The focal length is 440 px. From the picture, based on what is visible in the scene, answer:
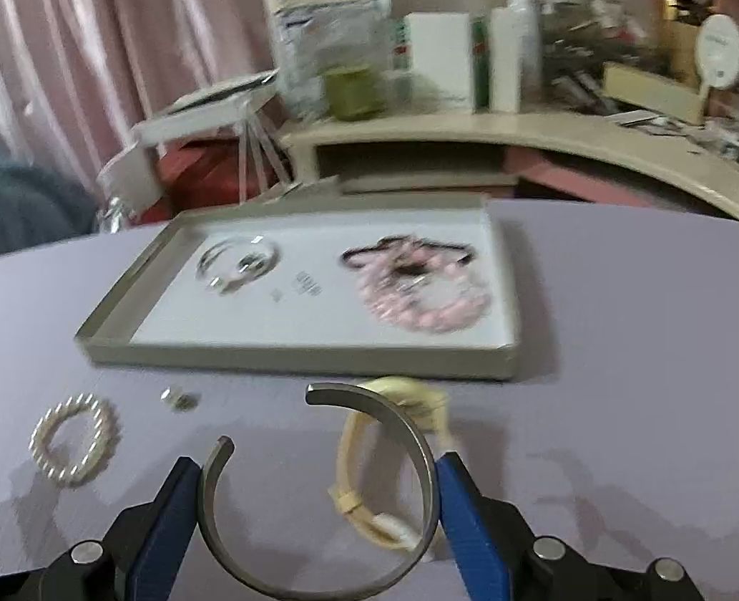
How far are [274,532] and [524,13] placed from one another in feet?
3.22

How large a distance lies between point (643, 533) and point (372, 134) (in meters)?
0.65

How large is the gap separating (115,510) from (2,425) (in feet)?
0.51

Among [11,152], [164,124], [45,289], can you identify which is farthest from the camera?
[11,152]

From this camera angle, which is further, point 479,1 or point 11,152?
point 11,152

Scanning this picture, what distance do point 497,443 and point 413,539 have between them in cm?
7.4

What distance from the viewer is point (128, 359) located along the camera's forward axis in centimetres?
26.9

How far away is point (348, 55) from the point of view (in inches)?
27.21

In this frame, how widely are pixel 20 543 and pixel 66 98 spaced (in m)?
1.17

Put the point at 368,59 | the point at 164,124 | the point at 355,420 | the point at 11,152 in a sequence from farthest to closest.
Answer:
the point at 11,152 > the point at 368,59 > the point at 164,124 > the point at 355,420

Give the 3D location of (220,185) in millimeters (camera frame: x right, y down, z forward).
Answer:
(-253, -205, 723)

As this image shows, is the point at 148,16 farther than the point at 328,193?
Yes

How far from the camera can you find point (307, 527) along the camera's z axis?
0.18m

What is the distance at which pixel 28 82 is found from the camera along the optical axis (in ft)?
2.77

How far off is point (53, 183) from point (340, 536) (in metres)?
1.27

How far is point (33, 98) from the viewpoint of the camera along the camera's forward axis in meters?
0.88

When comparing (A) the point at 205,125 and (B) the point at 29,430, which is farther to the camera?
(A) the point at 205,125

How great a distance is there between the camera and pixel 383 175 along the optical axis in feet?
2.45

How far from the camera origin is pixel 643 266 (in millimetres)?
316

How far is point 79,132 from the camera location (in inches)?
37.57

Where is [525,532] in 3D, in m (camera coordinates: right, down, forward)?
(0.033, 0.045, 0.076)

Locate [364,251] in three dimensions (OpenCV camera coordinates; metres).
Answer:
(-0.004, -0.040, 0.354)

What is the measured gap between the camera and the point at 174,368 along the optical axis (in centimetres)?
27.1
